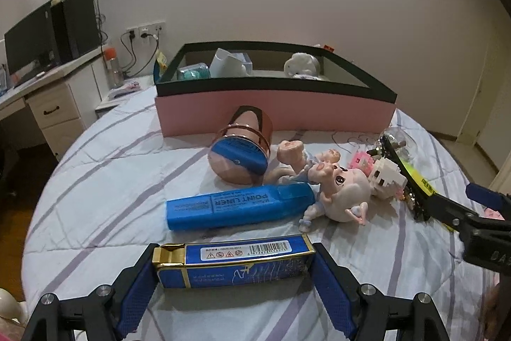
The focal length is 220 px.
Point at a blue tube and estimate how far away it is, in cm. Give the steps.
Pixel: (247, 206)
Endpoints: (166, 217), (314, 196)
Span in the image = sqrt((314 - 166)**2 + (217 - 196)**2) = 149 px
Real span ~ 9.9 cm
Depth = focal length * real span / span in the image = 220 * 9.9 / 149 = 14.6 cm
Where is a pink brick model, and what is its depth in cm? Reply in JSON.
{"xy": [362, 161], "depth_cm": 14.5}
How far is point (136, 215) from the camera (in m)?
0.143
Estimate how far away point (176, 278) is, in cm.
9.9
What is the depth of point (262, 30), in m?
1.038
